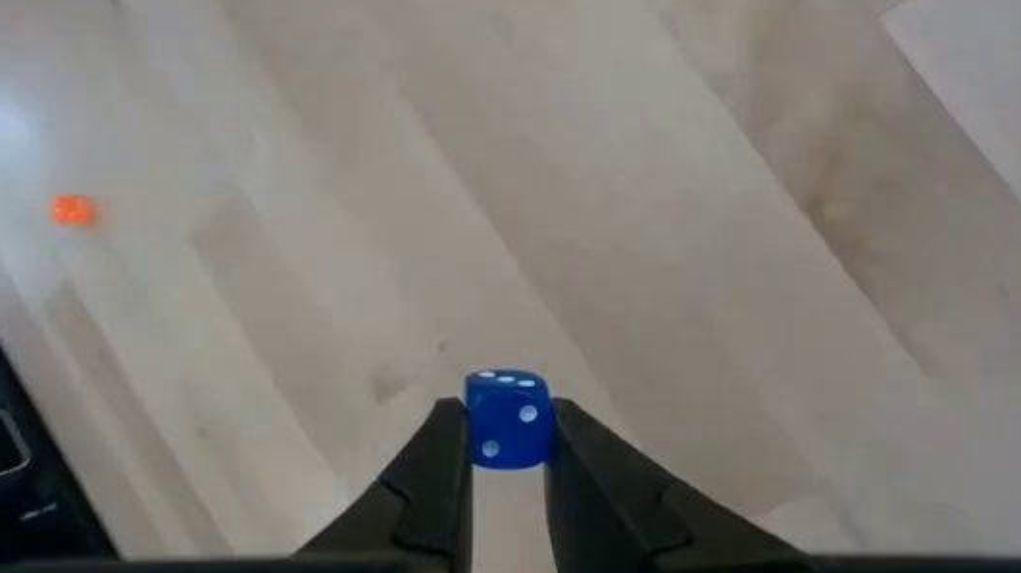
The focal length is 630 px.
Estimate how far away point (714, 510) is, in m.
0.068
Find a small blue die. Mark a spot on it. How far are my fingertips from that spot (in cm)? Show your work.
Where the fingertips would meet: at (514, 429), depth ≈ 10.9 cm
Small blue die: at (508, 404), depth ≈ 9.9 cm
Forward = object depth − fingertip depth = 9.9 − 10.9 = -1.0 cm
Right of the fingertips ≈ -0.2 cm
Down from the fingertips ≈ -0.6 cm
Total distance = √(forward² + right² + down²) = √((-1.0)² + (-0.2)² + (-0.6)²) = 1.2 cm
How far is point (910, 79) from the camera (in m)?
0.189
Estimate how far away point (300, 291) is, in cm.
30.0
